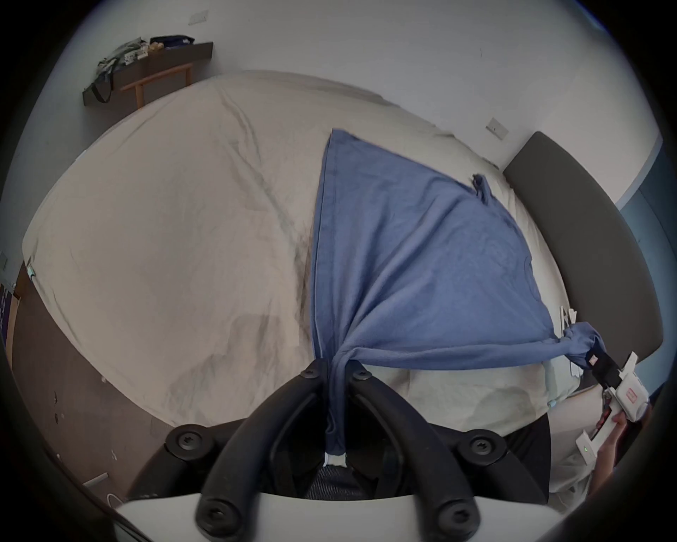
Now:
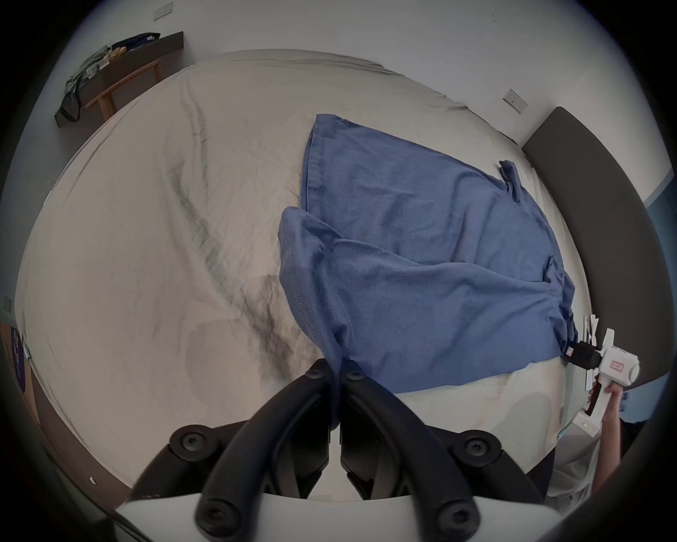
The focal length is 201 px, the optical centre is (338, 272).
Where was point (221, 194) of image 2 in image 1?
[273, 164]
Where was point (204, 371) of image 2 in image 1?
[254, 255]
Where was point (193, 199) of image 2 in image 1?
[252, 163]
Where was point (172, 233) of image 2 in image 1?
[236, 178]
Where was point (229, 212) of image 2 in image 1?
[280, 173]
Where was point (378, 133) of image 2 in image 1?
[376, 146]
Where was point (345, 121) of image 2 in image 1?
[353, 137]
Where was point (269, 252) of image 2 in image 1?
[308, 196]
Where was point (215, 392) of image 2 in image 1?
[260, 269]
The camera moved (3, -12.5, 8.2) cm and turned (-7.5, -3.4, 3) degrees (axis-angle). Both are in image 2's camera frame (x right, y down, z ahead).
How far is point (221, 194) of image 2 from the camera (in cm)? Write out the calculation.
In image 1: (273, 164)
Lens distortion: too large to triangulate
Estimated depth ≈ 19.2 cm
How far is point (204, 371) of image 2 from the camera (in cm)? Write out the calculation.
In image 1: (254, 255)
Lens distortion: too large to triangulate
Estimated depth ≈ 13.0 cm
